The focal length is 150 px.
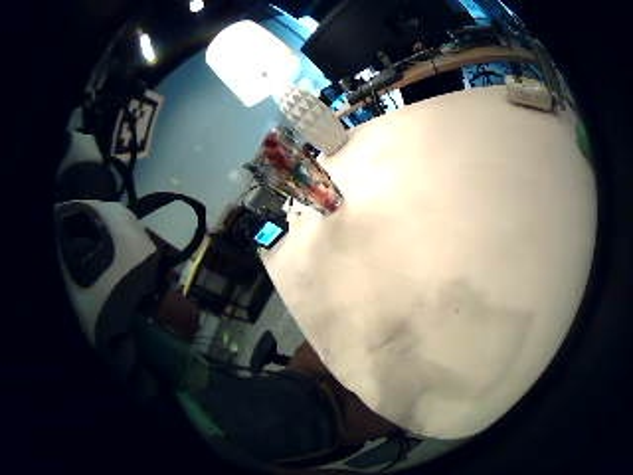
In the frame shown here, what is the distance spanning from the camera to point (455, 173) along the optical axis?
0.679 ft

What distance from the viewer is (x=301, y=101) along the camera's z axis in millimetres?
544

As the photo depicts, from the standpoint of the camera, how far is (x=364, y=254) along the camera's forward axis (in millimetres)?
263

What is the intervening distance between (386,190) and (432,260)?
184 millimetres

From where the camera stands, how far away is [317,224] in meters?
0.432

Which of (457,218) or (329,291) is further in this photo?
(329,291)

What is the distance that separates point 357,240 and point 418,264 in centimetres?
13.0

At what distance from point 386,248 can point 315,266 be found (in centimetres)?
16.7

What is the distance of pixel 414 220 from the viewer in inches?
9.00

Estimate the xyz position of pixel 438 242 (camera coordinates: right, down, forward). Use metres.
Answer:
(0.168, 0.037, 0.180)

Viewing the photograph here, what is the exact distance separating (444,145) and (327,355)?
46.5 cm

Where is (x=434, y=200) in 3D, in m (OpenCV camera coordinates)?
(0.193, -0.026, 0.219)

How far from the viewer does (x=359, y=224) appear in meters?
0.319

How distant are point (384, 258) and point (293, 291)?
0.224 metres

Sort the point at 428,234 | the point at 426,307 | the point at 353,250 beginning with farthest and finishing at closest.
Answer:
the point at 353,250 → the point at 428,234 → the point at 426,307

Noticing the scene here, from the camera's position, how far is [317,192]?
0.360 m

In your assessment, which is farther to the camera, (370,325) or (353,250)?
(353,250)

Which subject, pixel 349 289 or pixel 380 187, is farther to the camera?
pixel 380 187

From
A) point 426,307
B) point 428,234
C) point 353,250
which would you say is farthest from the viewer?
point 353,250

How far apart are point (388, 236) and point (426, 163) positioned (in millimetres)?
184

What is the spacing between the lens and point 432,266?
169 millimetres

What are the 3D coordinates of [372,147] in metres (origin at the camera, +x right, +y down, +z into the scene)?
(0.182, -0.237, 0.479)

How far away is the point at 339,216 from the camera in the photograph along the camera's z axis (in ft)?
1.254
